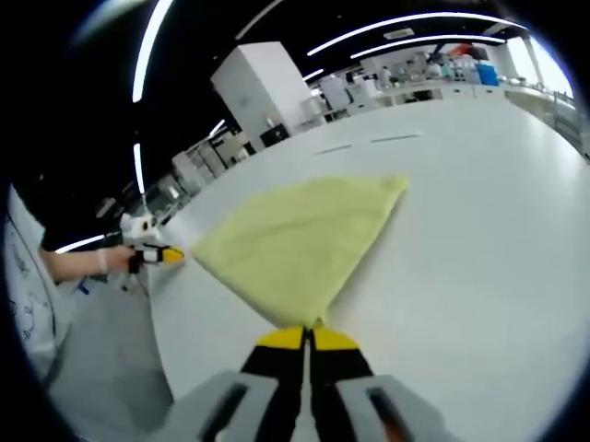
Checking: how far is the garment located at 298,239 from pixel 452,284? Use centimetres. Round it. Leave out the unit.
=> 15
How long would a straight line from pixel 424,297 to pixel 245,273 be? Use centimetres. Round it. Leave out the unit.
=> 18
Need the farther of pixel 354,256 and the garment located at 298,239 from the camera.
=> garment located at 298,239
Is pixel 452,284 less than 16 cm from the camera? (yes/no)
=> Yes
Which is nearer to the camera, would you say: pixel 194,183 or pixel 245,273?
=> pixel 245,273
